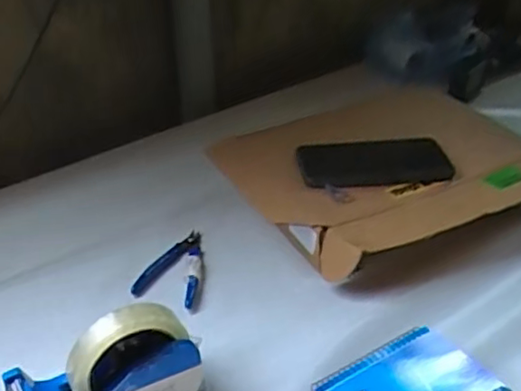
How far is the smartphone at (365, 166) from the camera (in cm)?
72.3
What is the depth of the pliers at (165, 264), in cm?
67.6
